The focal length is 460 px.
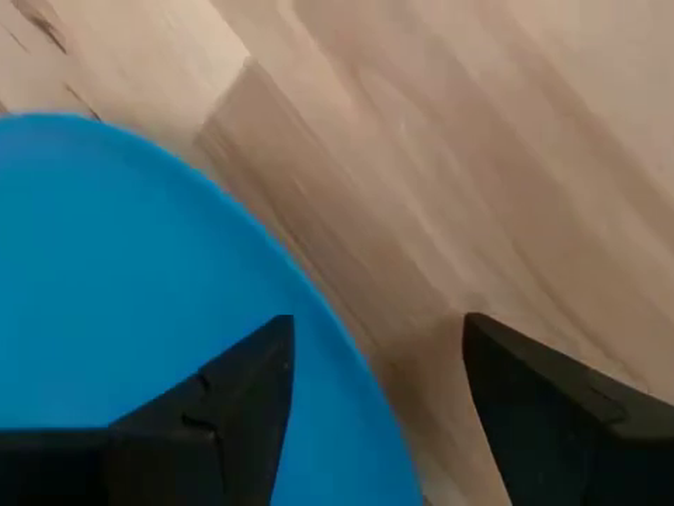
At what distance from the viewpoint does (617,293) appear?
0.320 feet

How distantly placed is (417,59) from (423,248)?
0.146ft

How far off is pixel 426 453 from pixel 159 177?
0.384ft

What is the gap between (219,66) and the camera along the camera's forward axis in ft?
0.42

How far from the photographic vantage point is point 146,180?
5.82 inches

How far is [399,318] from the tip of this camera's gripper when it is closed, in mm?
15

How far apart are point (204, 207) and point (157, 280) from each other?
35 millimetres

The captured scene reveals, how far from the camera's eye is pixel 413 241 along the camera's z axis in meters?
0.12

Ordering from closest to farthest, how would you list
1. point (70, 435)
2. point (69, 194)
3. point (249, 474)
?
1. point (70, 435)
2. point (249, 474)
3. point (69, 194)

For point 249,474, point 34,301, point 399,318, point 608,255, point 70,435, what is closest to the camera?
point 70,435

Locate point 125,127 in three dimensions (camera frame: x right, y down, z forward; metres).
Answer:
(-0.069, -0.041, 0.149)

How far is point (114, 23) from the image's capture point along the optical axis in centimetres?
14.0

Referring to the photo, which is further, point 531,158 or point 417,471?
point 417,471

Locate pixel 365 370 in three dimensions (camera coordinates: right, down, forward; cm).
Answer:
(0.8, 3.4, 13.0)

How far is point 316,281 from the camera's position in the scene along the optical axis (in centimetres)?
13.2

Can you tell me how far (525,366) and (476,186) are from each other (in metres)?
0.04

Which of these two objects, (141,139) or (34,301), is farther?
(34,301)

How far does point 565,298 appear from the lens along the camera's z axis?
10.3cm

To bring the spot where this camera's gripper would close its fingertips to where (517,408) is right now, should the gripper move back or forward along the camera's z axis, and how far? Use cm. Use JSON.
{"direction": "back", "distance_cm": 3.0}

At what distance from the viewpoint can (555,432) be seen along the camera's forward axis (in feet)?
0.22

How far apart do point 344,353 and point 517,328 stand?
48 millimetres

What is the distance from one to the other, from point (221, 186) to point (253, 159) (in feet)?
0.05

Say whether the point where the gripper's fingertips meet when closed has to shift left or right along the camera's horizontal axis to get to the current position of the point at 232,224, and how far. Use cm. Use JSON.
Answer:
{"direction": "left", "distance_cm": 4.3}

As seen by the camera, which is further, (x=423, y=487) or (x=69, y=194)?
(x=69, y=194)

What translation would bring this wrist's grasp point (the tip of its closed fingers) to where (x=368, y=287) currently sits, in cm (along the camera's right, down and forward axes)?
(-0.3, -0.9, 1.6)

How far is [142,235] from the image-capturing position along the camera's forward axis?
0.506ft

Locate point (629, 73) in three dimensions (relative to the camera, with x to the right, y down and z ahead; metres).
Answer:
(0.056, -0.035, 0.086)
